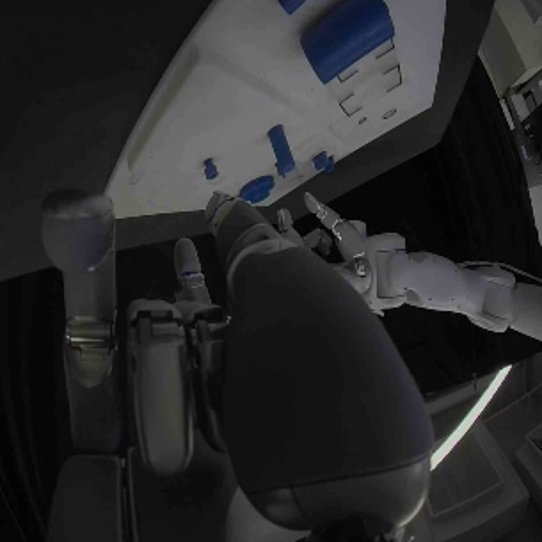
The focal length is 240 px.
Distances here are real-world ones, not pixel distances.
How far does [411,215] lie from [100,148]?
4.444ft

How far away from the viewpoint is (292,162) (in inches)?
8.63

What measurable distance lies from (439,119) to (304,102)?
43.3 centimetres

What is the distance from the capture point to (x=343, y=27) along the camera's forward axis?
0.371 feet

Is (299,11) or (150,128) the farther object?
(150,128)

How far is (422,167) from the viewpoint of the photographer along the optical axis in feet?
3.954

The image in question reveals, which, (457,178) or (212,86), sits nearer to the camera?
(212,86)

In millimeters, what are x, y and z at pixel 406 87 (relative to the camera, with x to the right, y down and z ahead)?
(173, -183, 244)

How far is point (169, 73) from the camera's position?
0.119 m

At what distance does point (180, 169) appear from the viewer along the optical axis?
0.208 m

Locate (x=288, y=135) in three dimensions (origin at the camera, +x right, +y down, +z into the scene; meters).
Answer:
(0.021, -0.121, 0.252)

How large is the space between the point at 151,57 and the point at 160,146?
0.198ft

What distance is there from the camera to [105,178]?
17.9 centimetres

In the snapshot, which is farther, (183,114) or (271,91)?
(271,91)

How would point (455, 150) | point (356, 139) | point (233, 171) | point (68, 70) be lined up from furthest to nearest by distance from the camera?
point (455, 150) → point (356, 139) → point (233, 171) → point (68, 70)

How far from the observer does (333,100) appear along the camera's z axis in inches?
8.96

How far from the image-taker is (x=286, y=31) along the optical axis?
12.6 centimetres

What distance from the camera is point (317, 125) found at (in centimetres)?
26.5

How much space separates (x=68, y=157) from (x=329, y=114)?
261 mm

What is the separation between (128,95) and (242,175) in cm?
19.1

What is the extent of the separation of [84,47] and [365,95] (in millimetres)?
230

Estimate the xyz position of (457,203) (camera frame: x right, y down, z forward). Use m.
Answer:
(1.119, -0.324, 1.172)

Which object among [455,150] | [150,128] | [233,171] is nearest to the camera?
[150,128]
